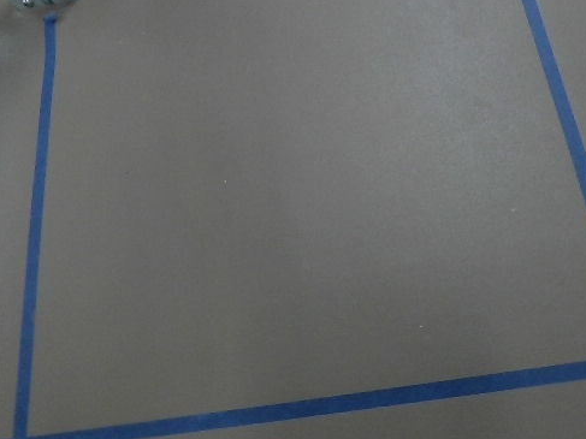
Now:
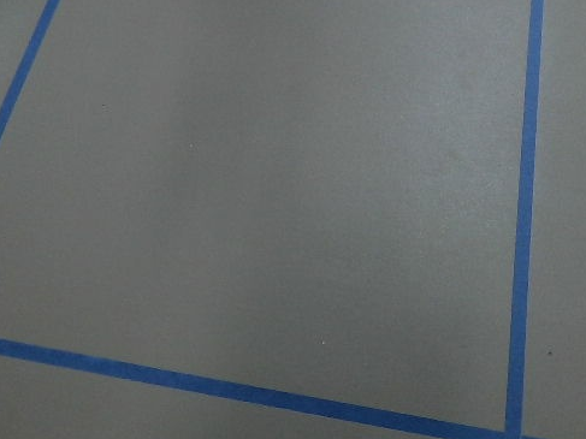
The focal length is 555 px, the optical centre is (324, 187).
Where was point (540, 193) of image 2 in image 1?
[580, 110]
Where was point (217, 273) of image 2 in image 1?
[291, 294]
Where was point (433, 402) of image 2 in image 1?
[551, 348]
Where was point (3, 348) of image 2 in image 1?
[110, 436]
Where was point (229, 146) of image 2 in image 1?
[260, 169]
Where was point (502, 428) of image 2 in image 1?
out of view
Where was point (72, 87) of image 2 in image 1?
[92, 166]
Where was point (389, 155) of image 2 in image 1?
[417, 125]
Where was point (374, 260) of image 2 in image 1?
[441, 230]
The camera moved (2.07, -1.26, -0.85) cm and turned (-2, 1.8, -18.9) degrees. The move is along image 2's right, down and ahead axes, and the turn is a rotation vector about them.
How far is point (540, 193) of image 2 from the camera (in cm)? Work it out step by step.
Same point in image 1: (580, 110)
Lens distortion: small
Corrected for the turn = (580, 110) rotated by (2, -1.8, 18.9) degrees = (574, 175)
Shift in x = 574 - 540 = 34 px
Pixels from centre = 574 - 324 = 250 px
Depth = (focal length × move right - pixels from centre × move ahead) / shift = (555 × 2.07 - 250 × (-0.85)) / 34 = (1148.85 - (-212.5)) / 34 = 1361.35 / 34 = 40.0 cm
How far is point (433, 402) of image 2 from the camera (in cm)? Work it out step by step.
Same point in image 1: (551, 348)
Lens distortion: small
Corrected for the turn = (551, 348) rotated by (2, -1.8, 18.9) degrees = (469, 386)
Shift in x = 469 - 433 = 36 px
Pixels from centre = 469 - 324 = 145 px
Depth = (focal length × move right - pixels from centre × move ahead) / shift = (555 × 2.07 - 145 × (-0.85)) / 36 = (1148.85 - (-123.25)) / 36 = 1272.1 / 36 = 35.3 cm
